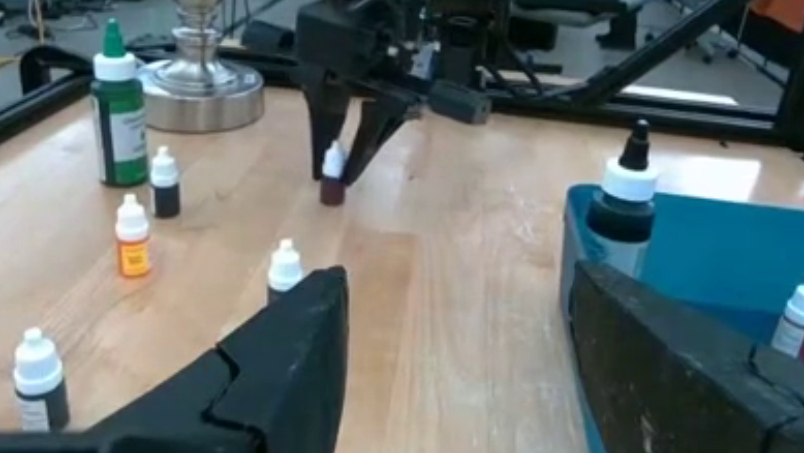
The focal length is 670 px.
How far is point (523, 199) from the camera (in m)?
0.53
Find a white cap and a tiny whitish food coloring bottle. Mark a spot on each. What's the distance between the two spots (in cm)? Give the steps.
White cap: at (40, 371), depth ≈ 27.3 cm
Tiny whitish food coloring bottle: at (131, 216), depth ≈ 38.5 cm
Gap across the image ≈ 5.5 cm
Depth gap = 38.5 - 27.3 = 11.2 cm
Straight-line distance = √(gap across the image² + depth gap²) = √(5.5² + 11.2²) = 12.5 cm
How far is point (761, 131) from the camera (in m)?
0.70
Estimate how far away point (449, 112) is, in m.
0.45
